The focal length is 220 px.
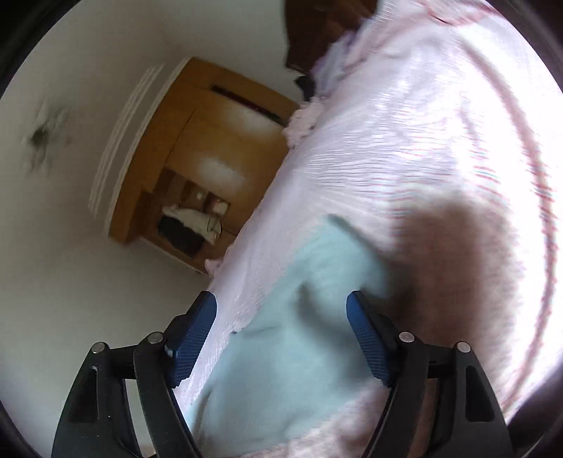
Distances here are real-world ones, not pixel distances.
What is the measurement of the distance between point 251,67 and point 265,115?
0.643 meters

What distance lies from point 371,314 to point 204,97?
2.931m

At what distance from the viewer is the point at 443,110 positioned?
0.124m

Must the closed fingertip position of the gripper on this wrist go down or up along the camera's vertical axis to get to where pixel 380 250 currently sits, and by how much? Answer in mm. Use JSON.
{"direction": "up", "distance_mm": 26}

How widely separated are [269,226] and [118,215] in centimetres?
307.4

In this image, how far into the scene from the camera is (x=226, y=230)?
10.349 feet

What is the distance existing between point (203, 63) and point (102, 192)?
7.236 ft

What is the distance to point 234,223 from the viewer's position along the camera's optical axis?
9.696ft

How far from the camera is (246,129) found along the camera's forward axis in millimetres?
2369

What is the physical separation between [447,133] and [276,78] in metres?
2.288

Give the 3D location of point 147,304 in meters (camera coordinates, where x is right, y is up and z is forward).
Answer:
(-1.630, -0.834, 2.170)

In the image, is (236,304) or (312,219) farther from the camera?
(236,304)

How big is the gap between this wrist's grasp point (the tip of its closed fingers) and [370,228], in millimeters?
92

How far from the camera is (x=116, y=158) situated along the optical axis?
2133 millimetres

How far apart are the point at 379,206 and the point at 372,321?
0.382ft

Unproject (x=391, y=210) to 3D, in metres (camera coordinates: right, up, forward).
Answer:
(0.084, 0.019, 0.153)

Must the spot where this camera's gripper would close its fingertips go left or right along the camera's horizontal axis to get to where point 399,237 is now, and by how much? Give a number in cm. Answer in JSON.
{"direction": "right", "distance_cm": 7.7}

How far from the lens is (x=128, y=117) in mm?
1934

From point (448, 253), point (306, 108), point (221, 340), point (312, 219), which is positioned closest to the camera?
point (448, 253)

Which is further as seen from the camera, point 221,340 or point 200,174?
point 200,174

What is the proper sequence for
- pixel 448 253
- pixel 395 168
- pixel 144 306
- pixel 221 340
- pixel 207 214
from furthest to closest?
pixel 207 214, pixel 144 306, pixel 221 340, pixel 395 168, pixel 448 253

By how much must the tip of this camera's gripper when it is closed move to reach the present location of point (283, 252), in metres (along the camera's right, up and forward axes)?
(0.001, 0.009, 0.233)

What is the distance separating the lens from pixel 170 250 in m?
3.305

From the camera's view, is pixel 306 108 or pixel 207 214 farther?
pixel 207 214

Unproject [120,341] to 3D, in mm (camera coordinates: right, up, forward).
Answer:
(-1566, -1025, 1477)

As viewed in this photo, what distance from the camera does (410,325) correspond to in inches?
3.55

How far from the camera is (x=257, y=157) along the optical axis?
8.187ft
